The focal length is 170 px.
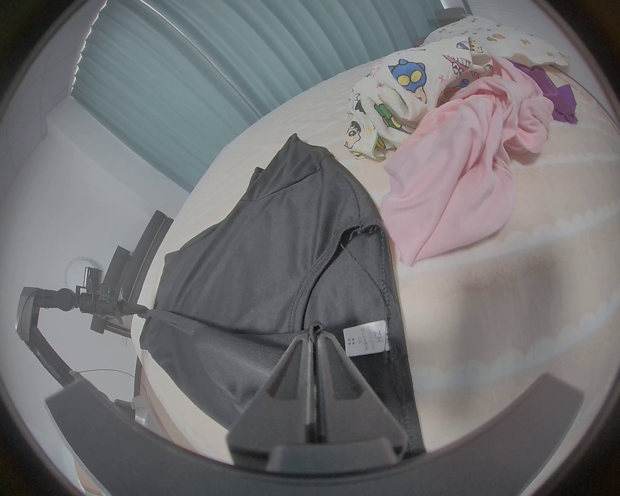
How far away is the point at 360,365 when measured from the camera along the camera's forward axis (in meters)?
0.10

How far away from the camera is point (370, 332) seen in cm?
10.0

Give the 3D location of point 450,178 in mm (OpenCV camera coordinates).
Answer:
(86, -42, 78)

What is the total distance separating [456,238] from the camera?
0.271ft

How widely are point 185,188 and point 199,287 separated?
2.70 m

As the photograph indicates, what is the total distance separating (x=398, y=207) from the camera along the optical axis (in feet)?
0.36

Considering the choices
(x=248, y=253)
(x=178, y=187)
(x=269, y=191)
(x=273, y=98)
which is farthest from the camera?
(x=178, y=187)

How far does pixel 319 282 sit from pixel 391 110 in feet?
0.59

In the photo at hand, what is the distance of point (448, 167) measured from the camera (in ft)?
0.26

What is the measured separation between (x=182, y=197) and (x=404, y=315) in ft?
9.06

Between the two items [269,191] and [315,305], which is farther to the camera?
[269,191]

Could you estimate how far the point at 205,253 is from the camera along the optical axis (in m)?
0.28

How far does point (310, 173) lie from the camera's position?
0.722 ft

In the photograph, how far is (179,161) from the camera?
5.434 feet

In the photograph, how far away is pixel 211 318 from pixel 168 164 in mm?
2590

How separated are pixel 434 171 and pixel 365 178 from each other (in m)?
0.09

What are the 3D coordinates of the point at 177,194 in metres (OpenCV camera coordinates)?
(-1.850, -0.757, 1.914)

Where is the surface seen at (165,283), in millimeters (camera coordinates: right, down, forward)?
(-385, 94, 357)

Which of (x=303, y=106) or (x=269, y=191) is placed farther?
(x=303, y=106)

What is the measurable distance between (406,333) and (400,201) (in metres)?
0.09

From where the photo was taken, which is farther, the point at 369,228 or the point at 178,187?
the point at 178,187

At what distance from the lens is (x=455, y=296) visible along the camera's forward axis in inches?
3.36

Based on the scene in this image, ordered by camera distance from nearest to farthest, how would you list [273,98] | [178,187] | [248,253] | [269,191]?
[248,253] → [269,191] → [273,98] → [178,187]
